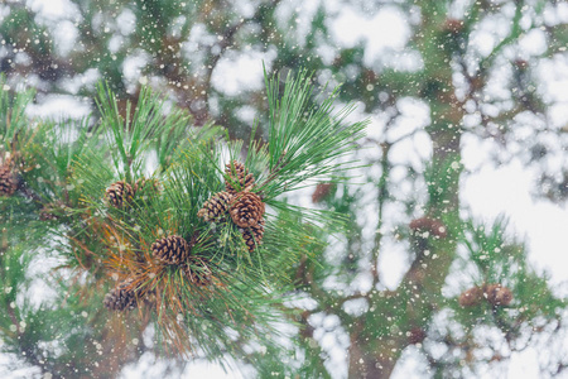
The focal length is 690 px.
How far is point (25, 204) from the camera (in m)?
1.080
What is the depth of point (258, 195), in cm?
96.6
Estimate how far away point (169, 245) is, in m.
0.940
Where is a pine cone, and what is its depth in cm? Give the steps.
Location: (171, 249)
Edges: (152, 248), (188, 250)
Size in pixels = sqrt((188 - 152)**2 + (250 - 248)**2) = 36 px
Actual size ~ 5.0 cm
Distance = focal length * actual size / size in pixels = 690 * 5.0 / 36 = 95.8 cm
